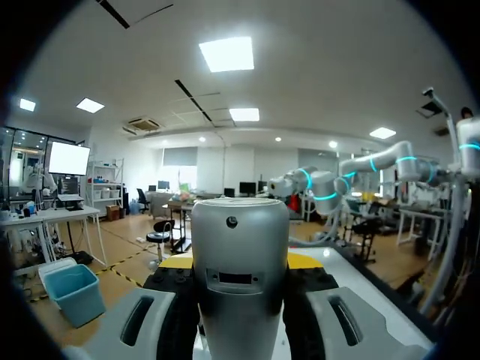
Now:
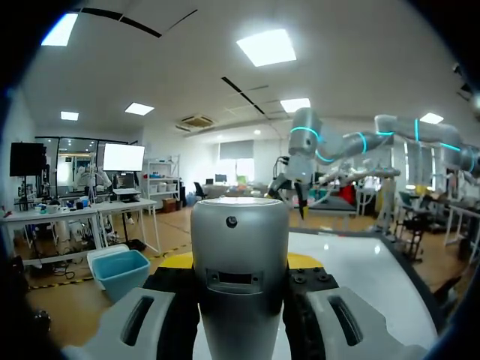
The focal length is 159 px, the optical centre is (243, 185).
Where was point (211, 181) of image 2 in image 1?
[153, 187]
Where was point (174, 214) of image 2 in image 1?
[117, 223]
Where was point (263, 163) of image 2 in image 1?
[206, 170]
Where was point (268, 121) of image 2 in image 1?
[214, 129]
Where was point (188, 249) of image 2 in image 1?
[135, 260]
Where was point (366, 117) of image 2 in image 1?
[314, 129]
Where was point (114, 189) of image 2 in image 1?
[59, 194]
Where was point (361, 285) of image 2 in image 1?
hidden
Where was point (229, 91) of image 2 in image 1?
[179, 95]
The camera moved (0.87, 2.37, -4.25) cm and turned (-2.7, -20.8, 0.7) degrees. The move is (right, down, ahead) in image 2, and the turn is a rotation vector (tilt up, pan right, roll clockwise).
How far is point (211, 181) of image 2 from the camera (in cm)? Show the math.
Match in image 1: (153, 187)
Lens distortion: too large to triangulate
Estimated depth ≈ 576.8 cm
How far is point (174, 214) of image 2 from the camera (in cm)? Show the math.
Match in image 1: (117, 223)
Lens distortion: too large to triangulate
Estimated depth ≈ 392.3 cm
